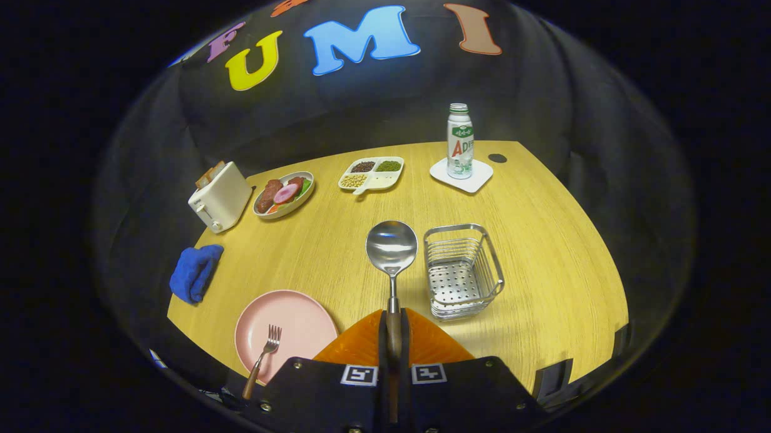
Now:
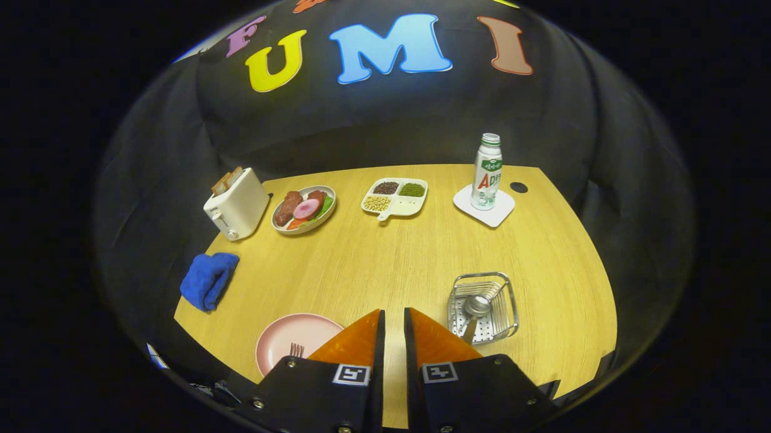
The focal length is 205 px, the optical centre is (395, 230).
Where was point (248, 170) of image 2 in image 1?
[230, 163]
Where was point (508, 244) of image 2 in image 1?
[489, 208]
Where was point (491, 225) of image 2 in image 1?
[469, 191]
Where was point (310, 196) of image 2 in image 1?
[290, 182]
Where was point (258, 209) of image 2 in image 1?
[241, 201]
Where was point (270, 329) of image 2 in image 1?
[248, 310]
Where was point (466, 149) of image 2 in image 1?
[441, 127]
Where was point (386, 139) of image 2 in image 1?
[361, 123]
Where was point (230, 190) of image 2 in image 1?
[212, 182]
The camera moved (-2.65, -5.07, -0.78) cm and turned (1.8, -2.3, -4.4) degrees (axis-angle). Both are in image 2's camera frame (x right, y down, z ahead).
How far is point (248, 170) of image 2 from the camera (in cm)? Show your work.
Same point in image 1: (230, 163)
Lens distortion: too large to triangulate
Depth by eye ≈ 48.1 cm
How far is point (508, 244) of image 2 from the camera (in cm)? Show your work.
Same point in image 1: (489, 208)
Lens distortion: too large to triangulate
Depth by eye ≈ 35.1 cm
